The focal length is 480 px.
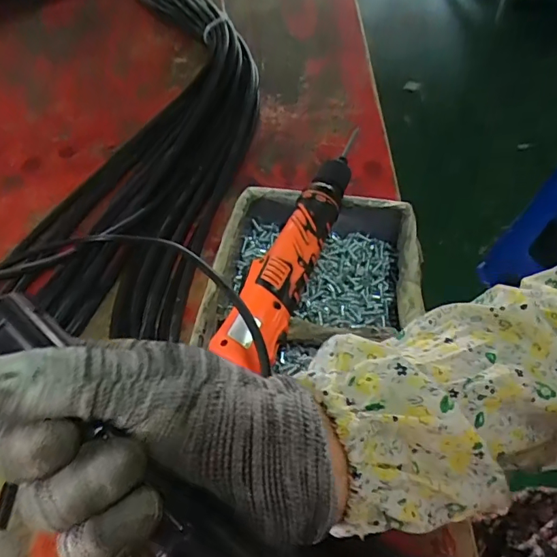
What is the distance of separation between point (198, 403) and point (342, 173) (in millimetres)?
336

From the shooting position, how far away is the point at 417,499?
199 mm

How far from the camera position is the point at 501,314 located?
259mm

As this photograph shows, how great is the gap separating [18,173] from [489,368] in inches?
23.29

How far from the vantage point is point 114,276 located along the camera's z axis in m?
0.479

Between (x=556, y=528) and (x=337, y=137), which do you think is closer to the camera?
(x=556, y=528)

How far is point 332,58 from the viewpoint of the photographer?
0.681m

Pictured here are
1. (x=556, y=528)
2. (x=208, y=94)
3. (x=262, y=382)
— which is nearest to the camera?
(x=262, y=382)

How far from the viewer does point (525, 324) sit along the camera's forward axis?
25.4cm

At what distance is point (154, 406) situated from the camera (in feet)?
0.509

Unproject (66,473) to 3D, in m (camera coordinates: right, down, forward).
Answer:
(-0.065, 0.060, 0.149)

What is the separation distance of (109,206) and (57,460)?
391 mm

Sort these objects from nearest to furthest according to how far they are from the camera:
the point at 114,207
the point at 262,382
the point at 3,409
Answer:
the point at 3,409 < the point at 262,382 < the point at 114,207

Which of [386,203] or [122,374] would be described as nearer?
[122,374]

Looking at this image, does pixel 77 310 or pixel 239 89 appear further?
pixel 239 89

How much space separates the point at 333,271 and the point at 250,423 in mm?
322

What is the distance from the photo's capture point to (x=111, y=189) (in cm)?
49.5

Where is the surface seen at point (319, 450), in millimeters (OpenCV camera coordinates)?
(15, 61, 173)

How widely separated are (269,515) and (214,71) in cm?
59.8

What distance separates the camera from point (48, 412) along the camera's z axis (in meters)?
0.149

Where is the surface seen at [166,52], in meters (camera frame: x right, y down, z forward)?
(-0.169, -0.342, 0.733)

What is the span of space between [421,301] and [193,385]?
0.986ft

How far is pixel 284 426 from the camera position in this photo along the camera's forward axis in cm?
17.1
